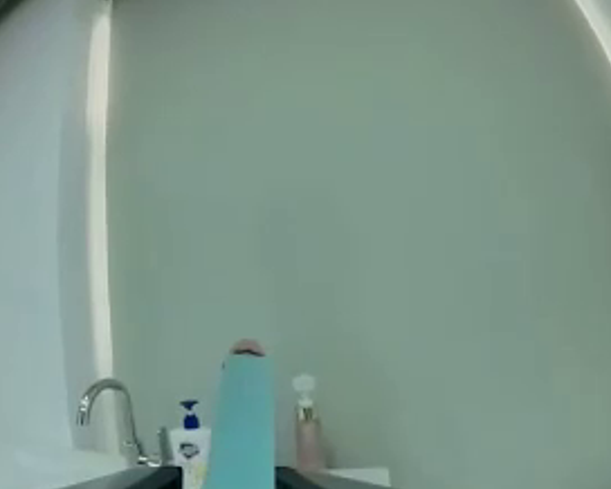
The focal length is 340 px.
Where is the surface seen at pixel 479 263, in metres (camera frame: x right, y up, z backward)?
(0.385, -0.033, -0.740)

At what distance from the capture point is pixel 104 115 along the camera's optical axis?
1.05 metres

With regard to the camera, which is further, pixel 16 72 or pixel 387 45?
pixel 16 72

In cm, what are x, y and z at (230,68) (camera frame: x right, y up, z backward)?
(-20.5, 53.4, -96.7)

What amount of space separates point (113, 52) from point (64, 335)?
1.07m

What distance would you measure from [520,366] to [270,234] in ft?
2.12

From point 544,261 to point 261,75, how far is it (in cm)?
85.0

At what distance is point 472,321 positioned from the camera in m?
0.72

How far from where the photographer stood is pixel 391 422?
69.9cm

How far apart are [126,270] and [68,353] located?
0.30 m

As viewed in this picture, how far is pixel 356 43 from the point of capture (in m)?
0.90

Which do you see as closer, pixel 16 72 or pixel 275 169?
pixel 275 169

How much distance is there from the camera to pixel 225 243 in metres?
0.86

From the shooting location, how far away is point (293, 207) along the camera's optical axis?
0.84 metres

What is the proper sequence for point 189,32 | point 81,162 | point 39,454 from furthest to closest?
point 189,32, point 81,162, point 39,454

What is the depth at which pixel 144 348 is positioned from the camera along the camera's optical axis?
2.762ft

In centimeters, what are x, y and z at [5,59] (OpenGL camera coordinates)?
(-123.0, 88.3, -106.0)

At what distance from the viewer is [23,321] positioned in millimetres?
757

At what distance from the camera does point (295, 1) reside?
0.97 m

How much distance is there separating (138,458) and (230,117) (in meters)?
0.90

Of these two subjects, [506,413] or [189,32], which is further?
[189,32]

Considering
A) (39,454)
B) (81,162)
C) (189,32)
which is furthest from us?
(189,32)

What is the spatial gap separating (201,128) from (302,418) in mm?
811
